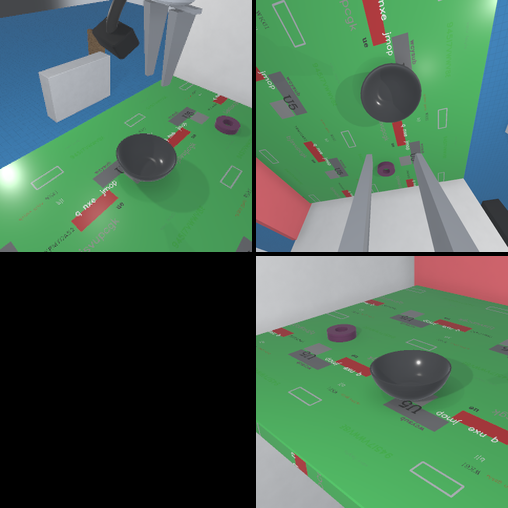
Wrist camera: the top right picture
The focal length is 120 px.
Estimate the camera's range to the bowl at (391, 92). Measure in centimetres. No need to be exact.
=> It's 33 centimetres away.
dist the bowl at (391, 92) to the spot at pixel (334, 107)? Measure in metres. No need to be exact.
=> They're about 0.17 metres apart.
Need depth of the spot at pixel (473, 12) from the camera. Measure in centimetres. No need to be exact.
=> Somewhere near 25 centimetres.
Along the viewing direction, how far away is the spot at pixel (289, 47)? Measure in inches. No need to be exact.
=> Estimated at 11 inches.
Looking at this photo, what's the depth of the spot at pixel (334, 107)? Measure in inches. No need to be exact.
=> The camera is 14 inches from the spot at pixel (334, 107).
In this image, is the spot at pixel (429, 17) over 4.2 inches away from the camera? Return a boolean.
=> true
